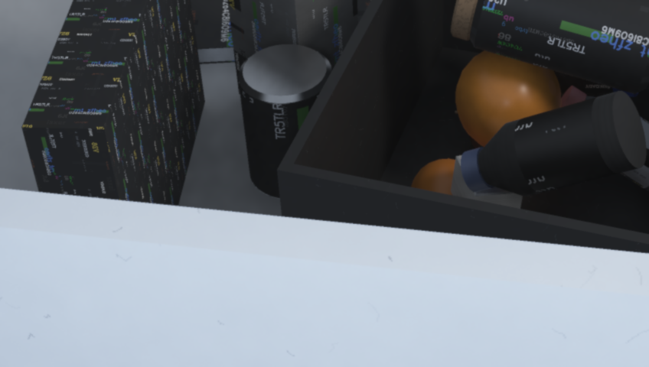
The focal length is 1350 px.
Operator: Camera-to-pixel <441, 52> range? Give it in cm.
Robot: 123.9
Operator: Which one is farther, camera-wise: the can at <277, 105> or the bottle at <559, 147>?
Robot: can
Operator: What's the distance from my viewpoint to pixel <588, 351>? Give it in cm.
Robot: 47.7
